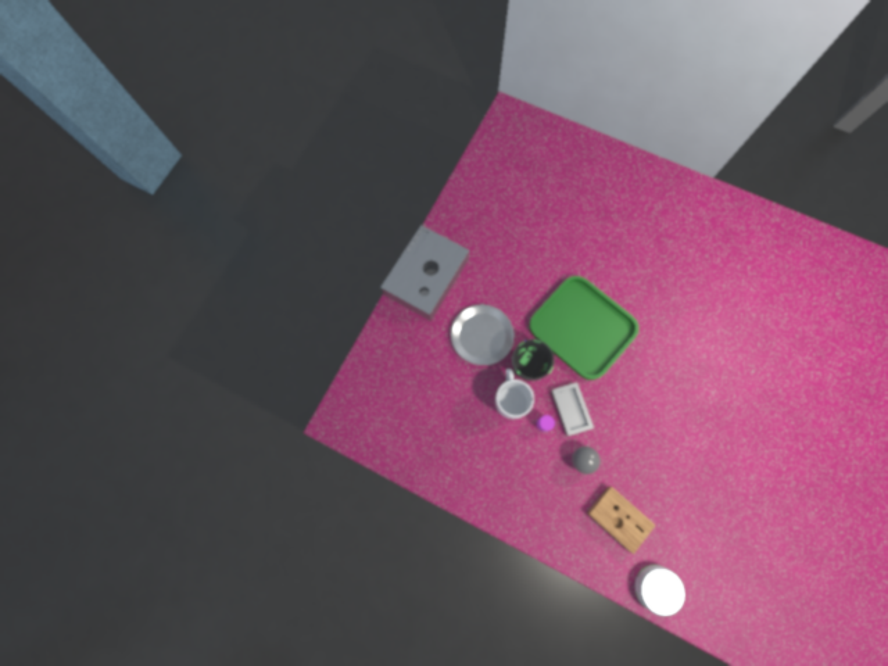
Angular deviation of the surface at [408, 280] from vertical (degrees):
90
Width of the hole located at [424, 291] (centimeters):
2.3
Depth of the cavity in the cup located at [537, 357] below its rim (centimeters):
5.8
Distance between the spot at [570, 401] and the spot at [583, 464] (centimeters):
13.8
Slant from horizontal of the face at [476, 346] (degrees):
0
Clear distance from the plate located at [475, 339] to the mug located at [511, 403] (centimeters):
3.5
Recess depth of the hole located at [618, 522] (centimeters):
1.4
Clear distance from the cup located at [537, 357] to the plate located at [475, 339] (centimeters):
1.7
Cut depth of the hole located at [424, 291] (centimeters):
2.2
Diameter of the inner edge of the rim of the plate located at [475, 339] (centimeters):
13.5
